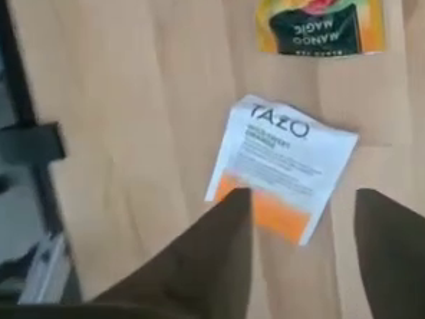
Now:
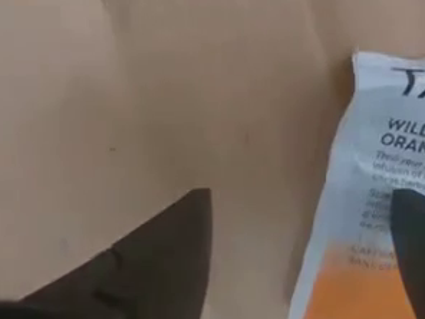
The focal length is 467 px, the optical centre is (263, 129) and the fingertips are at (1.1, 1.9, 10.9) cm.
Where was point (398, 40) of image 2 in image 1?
[265, 92]
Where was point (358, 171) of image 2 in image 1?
[236, 143]
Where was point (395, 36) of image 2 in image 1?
[264, 89]
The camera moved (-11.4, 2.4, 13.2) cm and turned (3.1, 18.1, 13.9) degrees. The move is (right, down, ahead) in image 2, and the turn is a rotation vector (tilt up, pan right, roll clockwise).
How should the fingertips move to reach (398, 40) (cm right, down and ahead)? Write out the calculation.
In image 1: (265, 92)
Lens distortion: small
Corrected for the turn = (265, 92) rotated by (-3.1, -18.1, -13.9) degrees = (108, 135)
Shift in x = 108 − 398 = -290 px
Pixels from centre = 108 − 263 = -155 px
Depth = (focal length × move right − pixels from centre × move ahead) / shift = (467 × (-11.4) − (-155) × 13.2) / (-290) = (-5323.8 − (-2046)) / (-290) = -3277.8 / (-290) = 11.3 cm
Right of the camera = (x − centre x) × depth / focal length = (398 − 263) × 11.3 / 467 = 3.3 cm
Down from the camera = (y − centre y) × depth / focal length = (40 − 129) × 11.3 / 467 = -2.2 cm
From the fingertips = (right, down, depth) − fingertips = (3.3, -2.2, 11.3) − (1.1, 1.9, 10.9) = (2.2, -4.1, 0.4) cm
Between the fingers? no
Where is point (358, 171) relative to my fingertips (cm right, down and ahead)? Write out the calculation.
In image 1: (236, 143)
Lens distortion: small
Corrected for the turn = (236, 143) rotated by (-3.1, -18.1, -13.9) degrees = (89, 196)
Shift in x = 89 − 358 = -269 px
Pixels from centre = 89 − 263 = -174 px
Depth = (focal length × move right − pixels from centre × move ahead) / shift = (467 × (-11.4) − (-174) × 13.2) / (-269) = (-5323.8 − (-2296.8)) / (-269) = -3027 / (-269) = 11.3 cm
Right of the camera = (x − centre x) × depth / focal length = (358 − 263) × 11.3 / 467 = 2.3 cm
Down from the camera = (y − centre y) × depth / focal length = (171 − 129) × 11.3 / 467 = 1.0 cm
From the fingertips = (right, down, depth) − fingertips = (2.3, 1.0, 11.3) − (1.1, 1.9, 10.9) = (1.2, -0.9, 0.4) cm
Between the fingers? maybe
